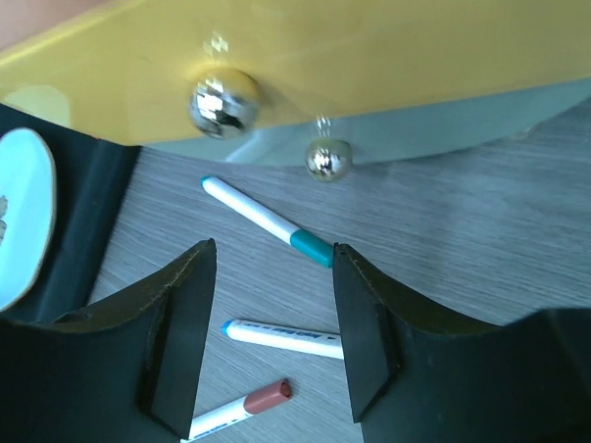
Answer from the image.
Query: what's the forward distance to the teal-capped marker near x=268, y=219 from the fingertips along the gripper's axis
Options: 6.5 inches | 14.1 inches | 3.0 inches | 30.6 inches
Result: 3.0 inches
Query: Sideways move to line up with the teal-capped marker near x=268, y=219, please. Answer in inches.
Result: left by 0.2 inches
